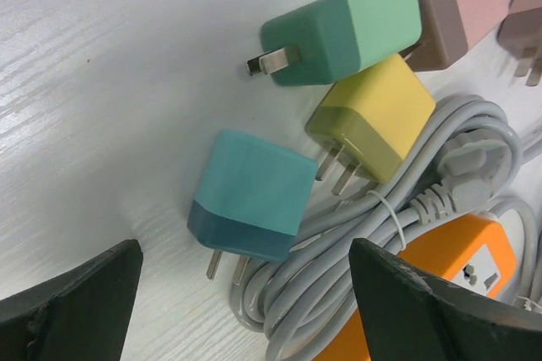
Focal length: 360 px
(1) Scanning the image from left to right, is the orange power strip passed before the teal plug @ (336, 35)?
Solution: no
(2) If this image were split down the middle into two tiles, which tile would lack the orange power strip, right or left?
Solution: left
